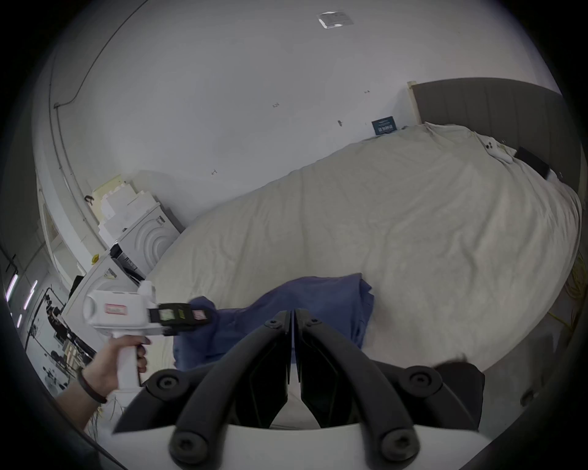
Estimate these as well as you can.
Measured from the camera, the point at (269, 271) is 41.0 cm away.
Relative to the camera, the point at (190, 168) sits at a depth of 118.4 cm.
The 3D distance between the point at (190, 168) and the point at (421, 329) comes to 158.3 cm.
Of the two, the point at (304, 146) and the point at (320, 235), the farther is the point at (304, 146).
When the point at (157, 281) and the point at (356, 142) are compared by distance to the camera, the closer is the point at (157, 281).
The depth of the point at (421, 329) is 17.4 cm.
